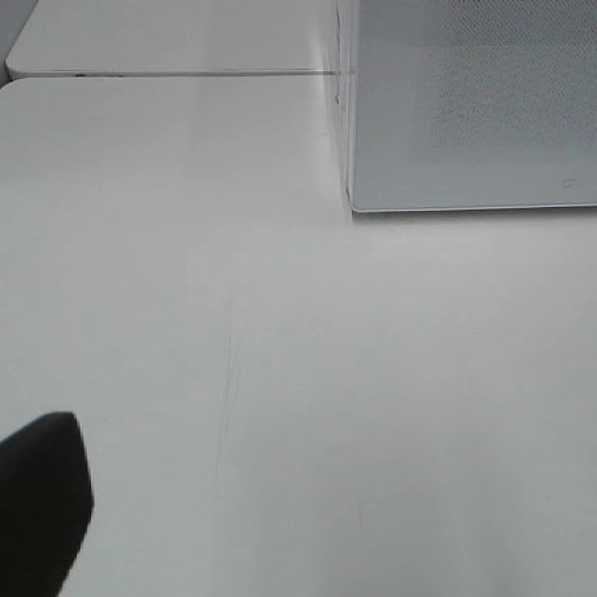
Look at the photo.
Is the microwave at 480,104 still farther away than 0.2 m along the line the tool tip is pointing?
Yes.
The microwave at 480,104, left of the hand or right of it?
From what I can see, right.
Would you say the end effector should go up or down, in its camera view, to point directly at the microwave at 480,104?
Direction: up.
